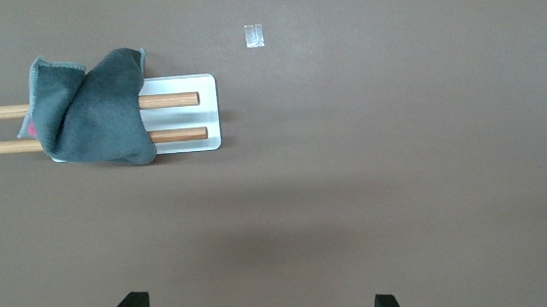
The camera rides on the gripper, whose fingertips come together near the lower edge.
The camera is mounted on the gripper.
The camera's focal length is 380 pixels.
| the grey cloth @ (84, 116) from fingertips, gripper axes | 198 millimeters left / 84 millimeters up / 231 millimeters forward |
